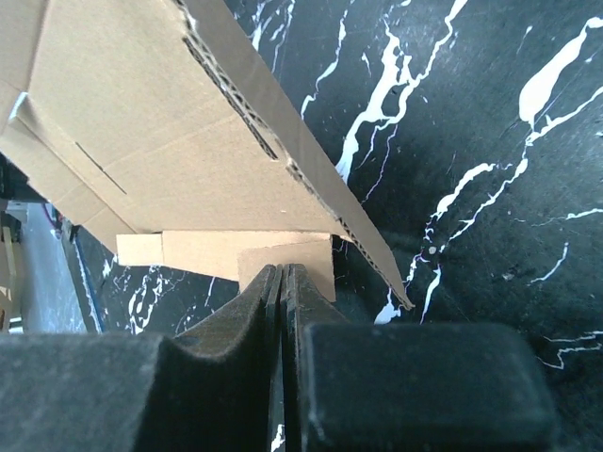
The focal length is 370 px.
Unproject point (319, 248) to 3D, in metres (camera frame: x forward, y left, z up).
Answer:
(0.159, -0.008, -0.008)

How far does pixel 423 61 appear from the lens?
14.2cm

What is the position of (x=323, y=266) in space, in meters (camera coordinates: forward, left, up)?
(0.157, -0.009, -0.015)

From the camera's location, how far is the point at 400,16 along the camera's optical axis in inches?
5.85

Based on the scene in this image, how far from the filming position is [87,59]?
170mm

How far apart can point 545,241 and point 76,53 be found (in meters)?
0.208

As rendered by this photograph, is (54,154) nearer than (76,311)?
Yes

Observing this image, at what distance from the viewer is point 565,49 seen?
109 mm

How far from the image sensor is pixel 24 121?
0.261 m

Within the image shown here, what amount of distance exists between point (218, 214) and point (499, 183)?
5.64 inches

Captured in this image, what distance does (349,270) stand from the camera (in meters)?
0.168

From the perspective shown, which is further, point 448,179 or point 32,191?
point 32,191

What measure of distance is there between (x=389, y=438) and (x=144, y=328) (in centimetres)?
35.1

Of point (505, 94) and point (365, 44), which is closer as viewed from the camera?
point (505, 94)

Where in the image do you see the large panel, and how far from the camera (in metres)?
(160, 104), 0.163 metres

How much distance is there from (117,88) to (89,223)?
0.555 ft

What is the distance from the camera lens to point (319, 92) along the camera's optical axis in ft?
0.592

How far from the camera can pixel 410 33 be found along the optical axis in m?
0.146
